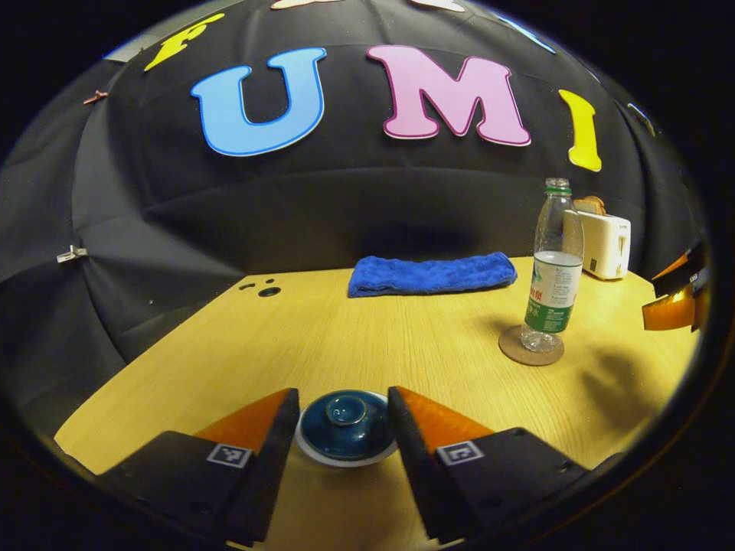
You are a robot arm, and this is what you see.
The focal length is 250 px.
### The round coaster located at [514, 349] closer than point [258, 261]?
Yes.

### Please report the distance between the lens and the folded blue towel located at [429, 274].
Around 51.8 centimetres.

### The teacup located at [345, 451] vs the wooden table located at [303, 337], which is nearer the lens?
The teacup sits closer.

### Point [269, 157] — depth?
Approximately 44.4 centimetres.

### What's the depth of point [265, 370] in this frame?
27.1 centimetres from the camera.

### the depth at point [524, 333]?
Close to 26.6 centimetres.

